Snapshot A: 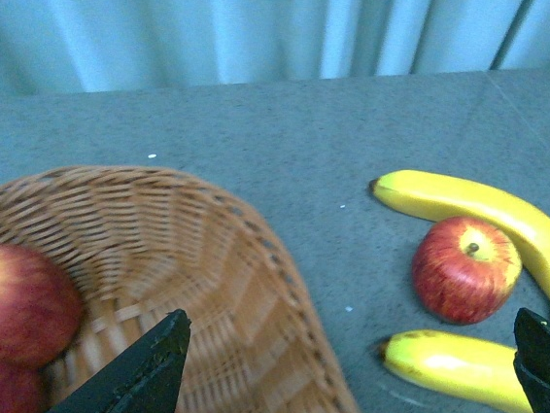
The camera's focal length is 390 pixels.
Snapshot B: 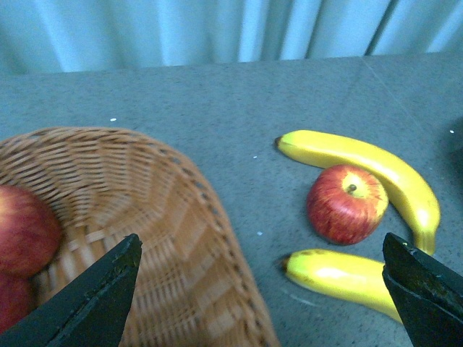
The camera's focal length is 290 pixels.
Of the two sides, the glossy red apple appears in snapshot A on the left.
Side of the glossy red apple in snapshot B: left.
